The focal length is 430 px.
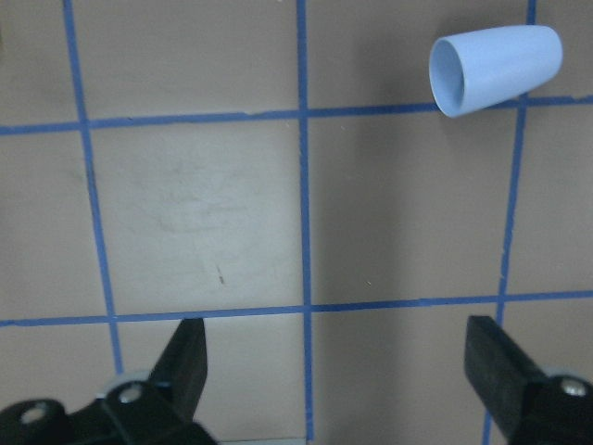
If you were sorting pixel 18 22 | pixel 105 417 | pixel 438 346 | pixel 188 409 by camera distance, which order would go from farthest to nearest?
pixel 438 346 > pixel 18 22 > pixel 188 409 > pixel 105 417

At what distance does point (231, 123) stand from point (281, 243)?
14.7cm

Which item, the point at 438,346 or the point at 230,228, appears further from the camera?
the point at 438,346

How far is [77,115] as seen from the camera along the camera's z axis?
46.8 cm

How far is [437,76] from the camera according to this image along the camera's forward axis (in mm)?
458

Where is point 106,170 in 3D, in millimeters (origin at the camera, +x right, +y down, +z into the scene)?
(-222, -57, 484)

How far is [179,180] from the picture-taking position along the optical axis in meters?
0.489

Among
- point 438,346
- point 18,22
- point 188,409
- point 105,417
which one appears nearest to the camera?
point 105,417

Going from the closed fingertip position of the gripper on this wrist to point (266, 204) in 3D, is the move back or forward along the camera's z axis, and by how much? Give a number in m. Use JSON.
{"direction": "forward", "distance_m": 0.339}

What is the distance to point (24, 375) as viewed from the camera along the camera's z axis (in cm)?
54.8

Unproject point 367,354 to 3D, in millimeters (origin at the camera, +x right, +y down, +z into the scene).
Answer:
(80, 170, 550)

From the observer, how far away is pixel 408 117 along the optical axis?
1.565 feet

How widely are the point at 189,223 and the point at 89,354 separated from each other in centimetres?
21.7

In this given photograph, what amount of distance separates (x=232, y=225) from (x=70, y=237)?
188 mm

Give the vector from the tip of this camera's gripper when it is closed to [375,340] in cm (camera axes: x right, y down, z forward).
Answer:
(7.8, 11.2, 38.6)

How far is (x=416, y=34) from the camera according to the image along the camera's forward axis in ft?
1.496

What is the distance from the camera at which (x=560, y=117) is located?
48.1cm

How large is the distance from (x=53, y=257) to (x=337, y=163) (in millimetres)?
350

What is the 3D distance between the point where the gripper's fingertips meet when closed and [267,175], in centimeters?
34.6

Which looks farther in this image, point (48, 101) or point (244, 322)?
point (244, 322)

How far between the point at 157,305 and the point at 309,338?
19.1cm

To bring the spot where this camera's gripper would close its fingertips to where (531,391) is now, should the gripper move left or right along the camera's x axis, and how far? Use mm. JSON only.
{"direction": "right", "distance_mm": 44}

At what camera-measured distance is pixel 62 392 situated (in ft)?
1.820

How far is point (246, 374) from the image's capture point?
21.80 inches

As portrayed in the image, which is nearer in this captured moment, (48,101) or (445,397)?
(48,101)

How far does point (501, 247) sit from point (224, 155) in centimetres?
34.3

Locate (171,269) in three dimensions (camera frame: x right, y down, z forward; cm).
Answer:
(-15.8, 5.8, 51.6)
